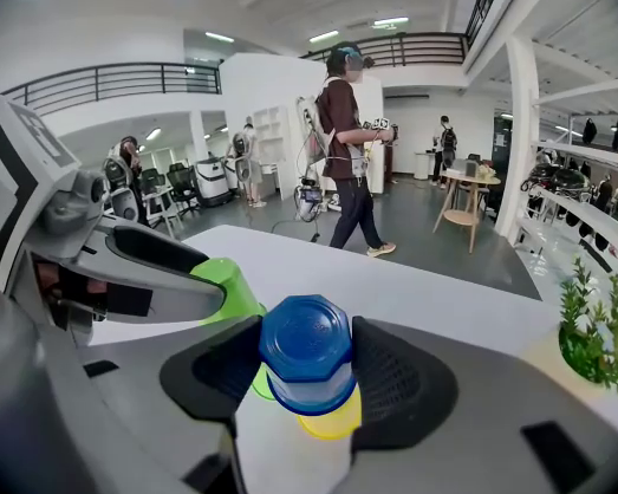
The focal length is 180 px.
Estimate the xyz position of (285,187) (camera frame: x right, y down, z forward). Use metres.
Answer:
(-0.506, -1.270, 3.657)

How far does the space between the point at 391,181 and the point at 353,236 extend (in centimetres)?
313.1

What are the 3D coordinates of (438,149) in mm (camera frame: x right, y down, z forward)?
(3166, -2286, 3381)

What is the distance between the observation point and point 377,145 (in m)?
2.745

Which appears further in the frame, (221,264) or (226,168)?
(226,168)

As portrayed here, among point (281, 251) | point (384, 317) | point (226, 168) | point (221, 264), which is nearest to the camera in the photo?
point (221, 264)

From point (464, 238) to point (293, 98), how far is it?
378.2cm

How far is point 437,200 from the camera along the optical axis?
2.811m

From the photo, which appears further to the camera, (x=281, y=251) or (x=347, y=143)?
(x=347, y=143)

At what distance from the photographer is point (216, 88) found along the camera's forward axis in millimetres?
3462

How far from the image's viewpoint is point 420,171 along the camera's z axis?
14.175 feet

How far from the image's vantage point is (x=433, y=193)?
3199 millimetres

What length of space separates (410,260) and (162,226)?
420.8cm

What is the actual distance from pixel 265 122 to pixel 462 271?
4.200m

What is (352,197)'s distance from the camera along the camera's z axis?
3.848 feet

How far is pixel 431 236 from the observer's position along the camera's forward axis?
72.53 inches

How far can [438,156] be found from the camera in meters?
3.468
